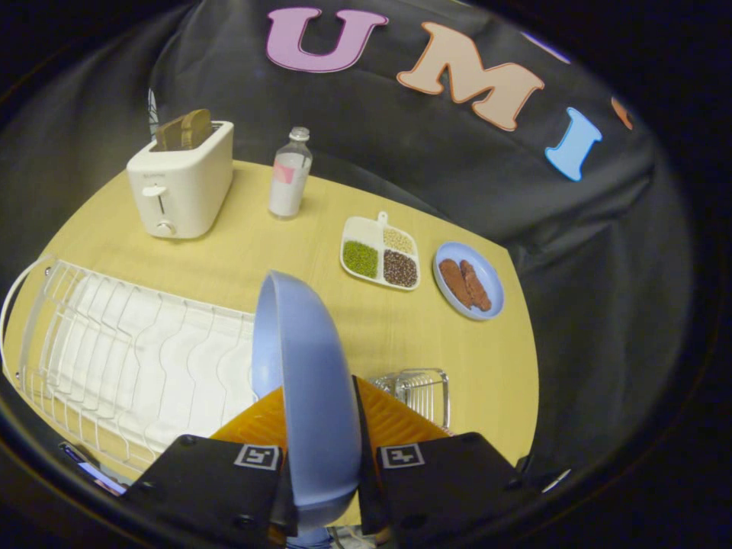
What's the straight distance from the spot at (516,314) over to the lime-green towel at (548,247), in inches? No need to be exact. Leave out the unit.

lime-green towel not visible

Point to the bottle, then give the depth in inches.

(290,174), 14 inches

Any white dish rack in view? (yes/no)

yes

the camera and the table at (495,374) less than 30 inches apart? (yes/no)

yes

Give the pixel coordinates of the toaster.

(180,179)

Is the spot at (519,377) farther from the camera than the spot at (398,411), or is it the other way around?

spot at (519,377)

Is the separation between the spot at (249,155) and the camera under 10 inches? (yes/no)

no

